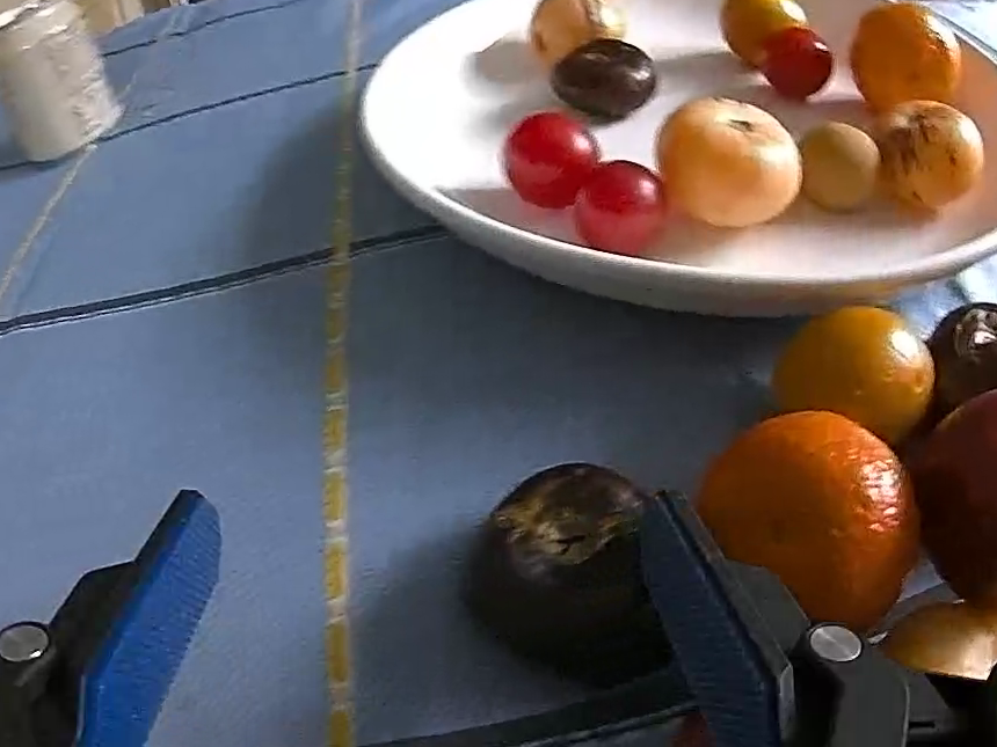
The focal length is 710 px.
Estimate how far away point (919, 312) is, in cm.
17.7
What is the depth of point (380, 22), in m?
0.420
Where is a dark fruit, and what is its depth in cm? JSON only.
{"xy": [554, 569], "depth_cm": 12.7}
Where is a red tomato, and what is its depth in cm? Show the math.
Position in the image: (554, 151)
Edge pixels: (522, 198), (572, 118)
Span in pixels = sqrt((572 - 522)**2 + (198 - 118)**2) = 94 px
Actual span ~ 3.0 cm
Depth = focal length * actual span / span in pixels = 710 * 3.0 / 94 = 22.7 cm
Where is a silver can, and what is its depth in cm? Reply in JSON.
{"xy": [38, 46], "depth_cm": 32.3}
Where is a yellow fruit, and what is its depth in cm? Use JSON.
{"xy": [857, 359], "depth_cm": 13.1}
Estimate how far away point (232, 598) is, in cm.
15.5
